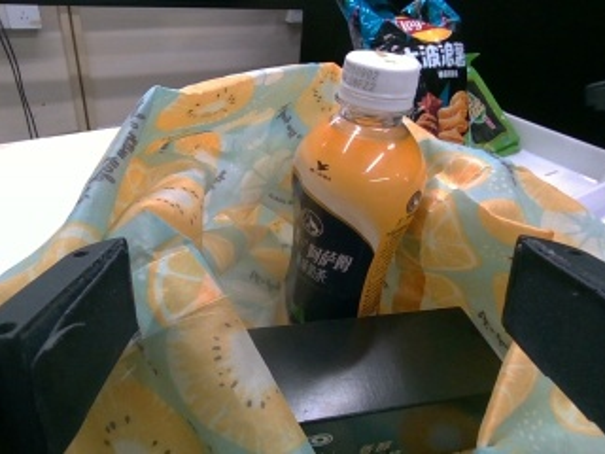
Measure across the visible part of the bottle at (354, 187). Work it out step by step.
Real size ~ 5.4 cm
Opposite edges: (294, 184), (420, 192)
Size in pixels = sqrt((420 - 294)**2 + (192 - 184)**2) = 126 px
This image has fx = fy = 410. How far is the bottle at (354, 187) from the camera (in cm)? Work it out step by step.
Depth = focal length * real size / size in pixels = 410 * 5.4 / 126 = 17.6 cm
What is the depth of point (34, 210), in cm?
33.6
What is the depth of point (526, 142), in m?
0.555
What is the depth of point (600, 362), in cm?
6.8
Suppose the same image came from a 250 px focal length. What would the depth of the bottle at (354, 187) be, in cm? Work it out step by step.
Depth = focal length * real size / size in pixels = 250 * 5.4 / 126 = 10.7 cm
